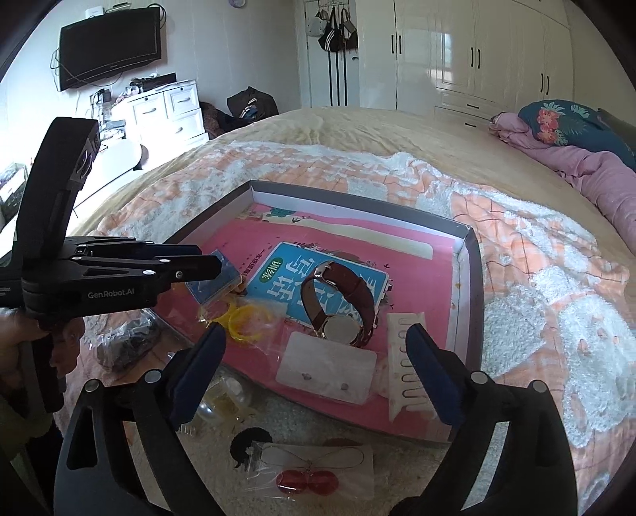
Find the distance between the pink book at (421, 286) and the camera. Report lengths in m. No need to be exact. 0.22 meters
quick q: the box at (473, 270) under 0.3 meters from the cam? yes
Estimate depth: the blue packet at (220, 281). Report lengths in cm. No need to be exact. 19 centimeters
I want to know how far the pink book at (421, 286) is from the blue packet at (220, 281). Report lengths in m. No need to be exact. 0.18 meters
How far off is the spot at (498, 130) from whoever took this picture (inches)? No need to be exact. 38 inches
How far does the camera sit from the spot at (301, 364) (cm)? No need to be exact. 16 centimeters
